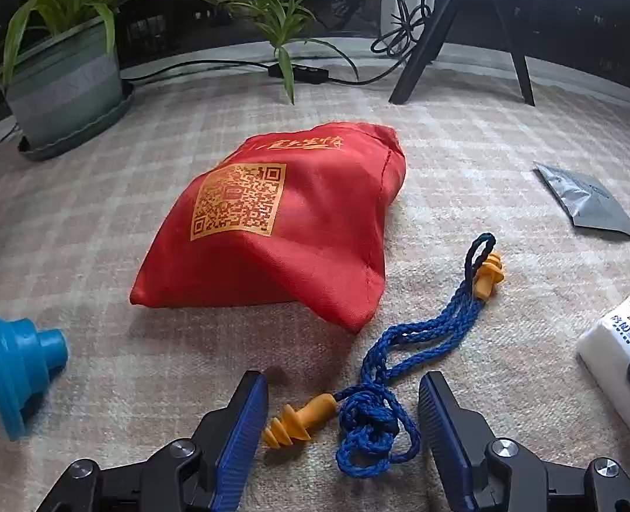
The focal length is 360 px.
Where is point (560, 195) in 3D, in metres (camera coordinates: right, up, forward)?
(0.158, 0.043, 0.193)

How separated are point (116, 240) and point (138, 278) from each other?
0.214ft

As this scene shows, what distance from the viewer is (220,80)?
1.203 feet

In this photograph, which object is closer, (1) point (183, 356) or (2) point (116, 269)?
(1) point (183, 356)

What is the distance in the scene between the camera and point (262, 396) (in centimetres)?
11.1

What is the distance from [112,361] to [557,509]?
165mm

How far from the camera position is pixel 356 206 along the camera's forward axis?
0.138 meters

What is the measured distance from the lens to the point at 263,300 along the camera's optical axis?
0.463 feet

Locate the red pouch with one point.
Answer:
(281, 232)

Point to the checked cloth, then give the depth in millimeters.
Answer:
[468, 144], 244 millimeters

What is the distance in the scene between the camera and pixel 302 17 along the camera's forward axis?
292 mm

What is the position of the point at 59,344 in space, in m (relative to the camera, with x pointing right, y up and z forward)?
(-0.114, -0.036, 0.126)

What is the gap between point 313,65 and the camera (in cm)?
37.8

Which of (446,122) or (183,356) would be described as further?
(446,122)

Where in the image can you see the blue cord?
(378, 433)

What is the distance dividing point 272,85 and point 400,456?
0.343 m

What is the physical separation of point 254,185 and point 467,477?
0.385ft

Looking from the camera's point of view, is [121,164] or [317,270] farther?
[121,164]

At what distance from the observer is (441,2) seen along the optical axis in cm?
24.4

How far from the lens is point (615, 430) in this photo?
95 millimetres
